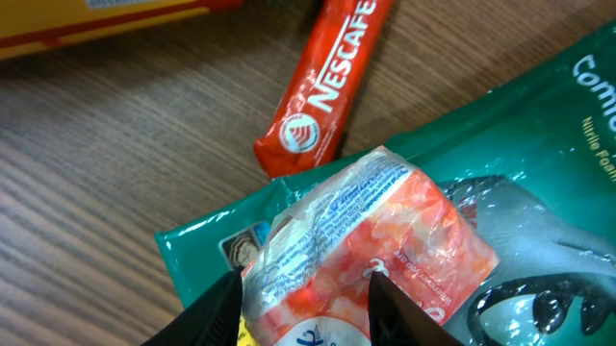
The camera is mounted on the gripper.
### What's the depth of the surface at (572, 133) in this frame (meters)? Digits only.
0.123

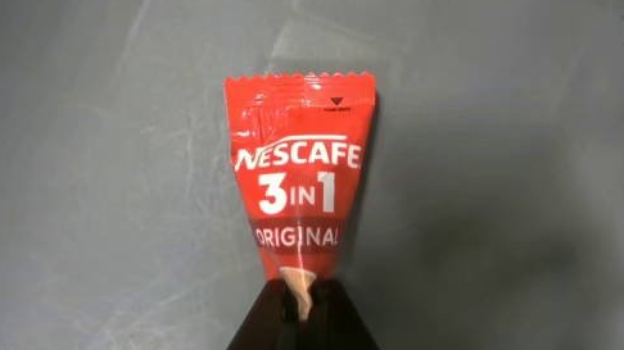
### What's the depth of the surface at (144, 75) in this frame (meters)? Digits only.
0.110

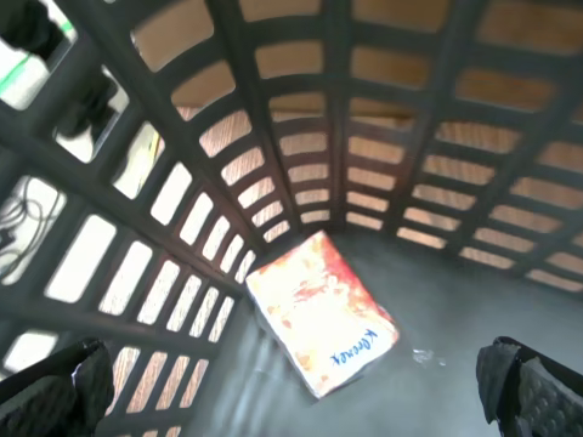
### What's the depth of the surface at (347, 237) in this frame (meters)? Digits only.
0.249

